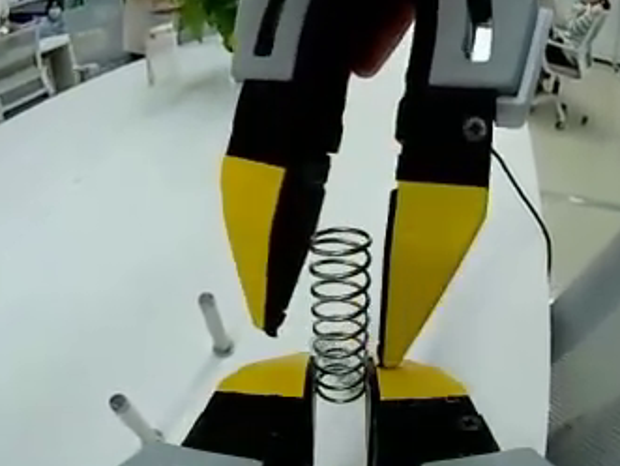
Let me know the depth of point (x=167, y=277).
35.6 centimeters

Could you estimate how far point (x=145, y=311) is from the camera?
32.1 centimeters

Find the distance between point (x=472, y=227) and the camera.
8.1 centimeters

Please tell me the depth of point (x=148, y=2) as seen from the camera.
123.9 centimeters

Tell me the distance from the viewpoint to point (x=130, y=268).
36.6 centimeters

